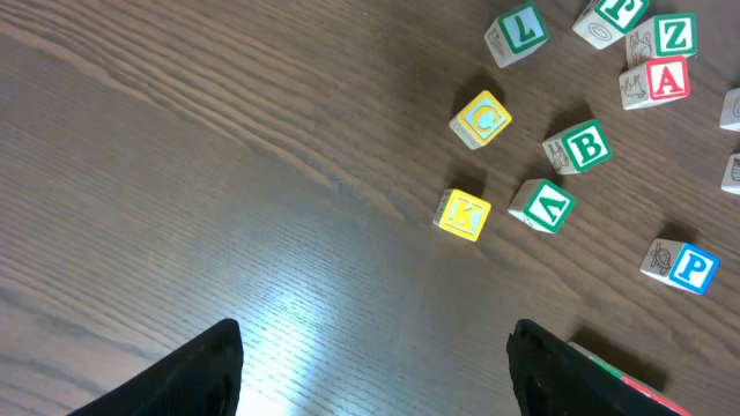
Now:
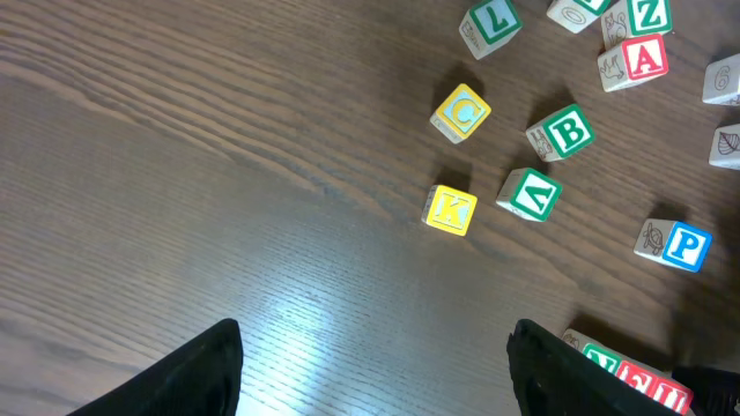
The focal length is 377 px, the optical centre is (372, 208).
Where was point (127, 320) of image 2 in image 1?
[132, 300]
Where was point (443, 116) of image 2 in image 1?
[464, 121]
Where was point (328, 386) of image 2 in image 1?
[327, 381]
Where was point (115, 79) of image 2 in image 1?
[138, 58]
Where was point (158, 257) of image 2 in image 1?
[168, 239]
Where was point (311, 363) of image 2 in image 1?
[311, 356]
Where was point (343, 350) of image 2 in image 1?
[344, 346]
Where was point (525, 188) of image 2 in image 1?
[539, 199]
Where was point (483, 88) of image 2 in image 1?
[505, 96]
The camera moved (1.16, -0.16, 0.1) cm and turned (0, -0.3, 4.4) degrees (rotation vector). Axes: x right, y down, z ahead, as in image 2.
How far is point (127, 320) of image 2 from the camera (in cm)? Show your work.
Match in image 1: (132, 300)
Lens distortion: small
With the camera's turn undone = (132, 300) rotated by (0, 0.3, -4.4) degrees = (142, 318)
Disparity in x = 142 - 127 = 15 px
Pixels from centre = 142 - 372 = -230 px
Depth = (focal length * move right - pixels from centre * move ahead) / disparity = (377 * 1.16 - (-230) * 0.1) / 15 = (437.32 - (-23)) / 15 = 460.32 / 15 = 30.7 cm
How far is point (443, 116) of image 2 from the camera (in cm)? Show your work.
Match in image 1: (464, 121)
Lens distortion: small
With the camera's turn undone = (464, 121) rotated by (0, 0.3, -4.4) degrees = (459, 114)
Disparity in x = 459 - 443 = 16 px
Pixels from centre = 459 - 372 = 87 px
Depth = (focal length * move right - pixels from centre * move ahead) / disparity = (377 * 1.16 - 87 * 0.1) / 16 = (437.32 - 8.7) / 16 = 428.62 / 16 = 26.8 cm
